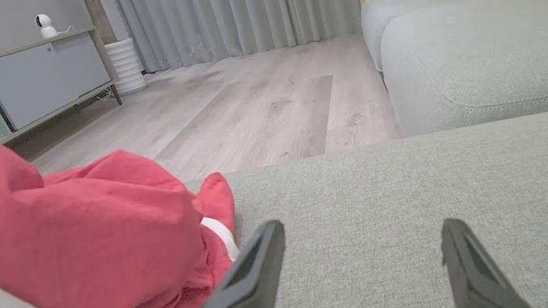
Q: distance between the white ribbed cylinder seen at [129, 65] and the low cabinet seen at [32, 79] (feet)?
approximately 3.3 feet

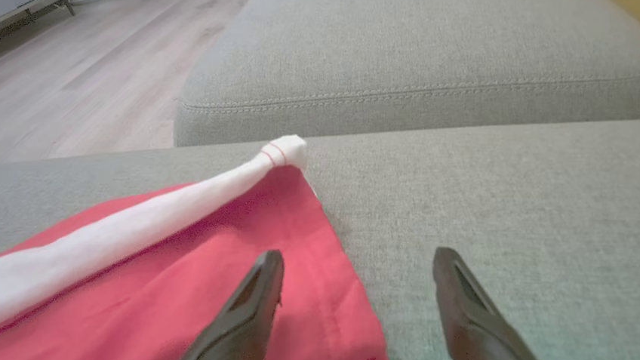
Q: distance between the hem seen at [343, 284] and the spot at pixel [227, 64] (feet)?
approximately 1.3 feet

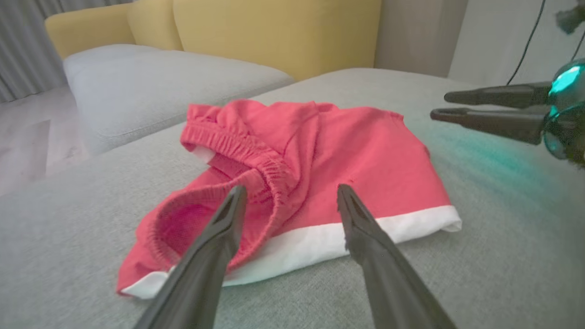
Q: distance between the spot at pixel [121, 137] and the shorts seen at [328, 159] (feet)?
approximately 1.6 feet

